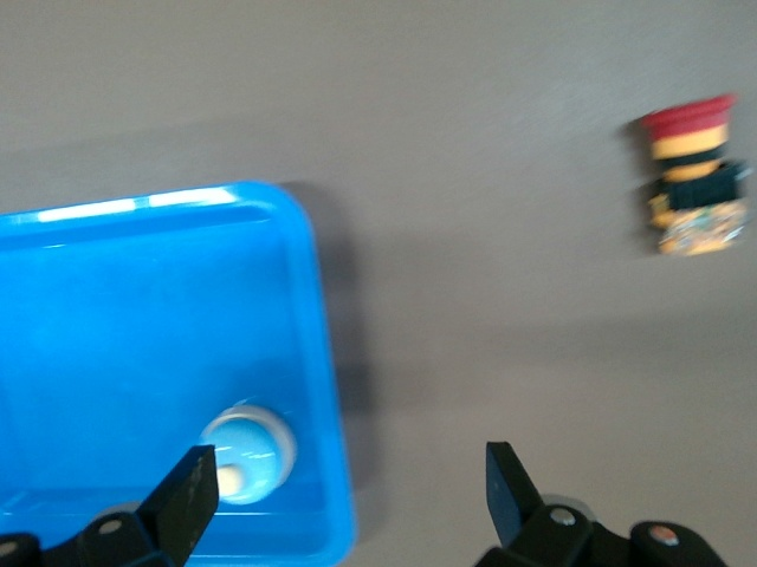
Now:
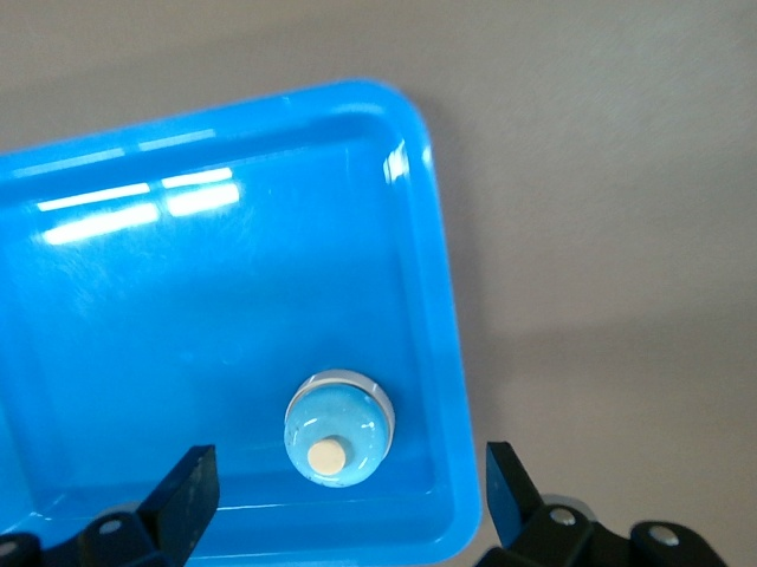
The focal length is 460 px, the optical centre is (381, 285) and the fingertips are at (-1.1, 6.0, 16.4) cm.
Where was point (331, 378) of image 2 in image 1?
[239, 413]
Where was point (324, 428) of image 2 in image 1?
[226, 456]
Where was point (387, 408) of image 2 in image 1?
[285, 439]
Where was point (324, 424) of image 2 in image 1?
[227, 453]
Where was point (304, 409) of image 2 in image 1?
[215, 438]
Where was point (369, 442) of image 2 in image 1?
[265, 468]
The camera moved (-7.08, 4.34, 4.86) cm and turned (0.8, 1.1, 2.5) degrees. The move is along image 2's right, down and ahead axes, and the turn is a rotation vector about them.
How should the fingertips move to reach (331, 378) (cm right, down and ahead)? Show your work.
In image 1: (239, 413)
Lens distortion: small
With the camera's turn undone = (239, 413) rotated by (-0.8, -1.1, -2.5) degrees = (235, 427)
Parallax in x = 235 − 331 = -96 px
Pixels from centre = 235 − 381 = -146 px
Depth = (focal length × move right − pixels from centre × move ahead) / parallax = (460 × (-7.08) − (-146) × 4.86) / (-96) = (-3256.8 − (-709.56)) / (-96) = -2547.24 / (-96) = 26.5 cm
Right of the camera = (x − centre x) × depth / focal length = (331 − 381) × 26.5 / 460 = -2.9 cm
Down from the camera = (y − centre y) × depth / focal length = (378 − 285) × 26.5 / 460 = 5.4 cm
From the fingertips = (right, down, depth) − fingertips = (-2.9, 5.4, 26.5) − (-1.1, 6.0, 16.4) = (-1.8, -0.6, 10.1) cm
Would closing now pinch that exact spot? no
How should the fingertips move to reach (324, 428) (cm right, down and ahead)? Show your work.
In image 1: (226, 456)
Lens distortion: small
With the camera's turn undone = (226, 456) rotated by (-0.8, -1.1, -2.5) degrees = (223, 471)
Parallax in x = 223 − 324 = -101 px
Pixels from centre = 223 − 381 = -158 px
Depth = (focal length × move right − pixels from centre × move ahead) / parallax = (460 × (-7.08) − (-158) × 4.86) / (-101) = (-3256.8 − (-767.88)) / (-101) = -2488.92 / (-101) = 24.6 cm
Right of the camera = (x − centre x) × depth / focal length = (324 − 381) × 24.6 / 460 = -3.0 cm
Down from the camera = (y − centre y) × depth / focal length = (428 − 285) × 24.6 / 460 = 7.6 cm
From the fingertips = (right, down, depth) − fingertips = (-3.0, 7.6, 24.6) − (-1.1, 6.0, 16.4) = (-1.9, 1.6, 8.2) cm
Would closing now pinch that exact spot? no
